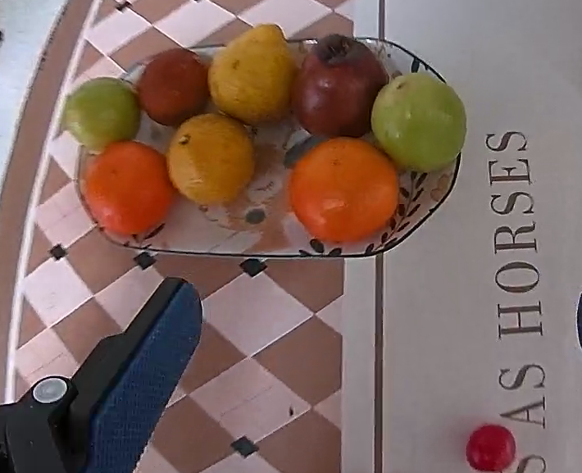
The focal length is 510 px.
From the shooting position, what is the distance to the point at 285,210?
1.101ft

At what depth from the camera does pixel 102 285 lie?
36.2cm

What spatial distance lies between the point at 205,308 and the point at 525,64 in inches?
11.47

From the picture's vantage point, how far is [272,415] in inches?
12.25

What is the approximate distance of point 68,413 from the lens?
8.1 centimetres

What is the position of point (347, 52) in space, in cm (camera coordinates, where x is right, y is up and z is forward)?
(3.2, 11.1, 29.2)

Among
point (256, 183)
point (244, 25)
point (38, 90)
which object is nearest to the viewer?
point (256, 183)

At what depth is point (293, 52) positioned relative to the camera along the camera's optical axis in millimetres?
345

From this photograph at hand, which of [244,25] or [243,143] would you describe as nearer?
[243,143]

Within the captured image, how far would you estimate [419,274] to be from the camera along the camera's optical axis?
31.3cm

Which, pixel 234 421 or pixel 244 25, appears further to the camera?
pixel 244 25

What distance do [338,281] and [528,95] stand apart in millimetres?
190

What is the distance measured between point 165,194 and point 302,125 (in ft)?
0.329

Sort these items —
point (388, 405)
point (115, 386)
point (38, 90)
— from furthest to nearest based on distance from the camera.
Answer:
point (38, 90)
point (388, 405)
point (115, 386)

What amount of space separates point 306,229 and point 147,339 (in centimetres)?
22.8

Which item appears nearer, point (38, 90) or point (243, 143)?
point (243, 143)

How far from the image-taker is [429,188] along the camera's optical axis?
30.5cm

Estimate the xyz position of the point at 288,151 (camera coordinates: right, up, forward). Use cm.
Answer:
(-0.2, 5.8, 34.8)

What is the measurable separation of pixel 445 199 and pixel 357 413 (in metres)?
0.143

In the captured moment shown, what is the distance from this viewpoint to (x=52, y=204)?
39.3 cm

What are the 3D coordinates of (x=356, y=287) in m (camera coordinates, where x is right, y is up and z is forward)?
(0.041, -0.033, 0.321)

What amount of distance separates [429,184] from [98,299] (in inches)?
9.86

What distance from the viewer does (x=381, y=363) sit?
0.305m
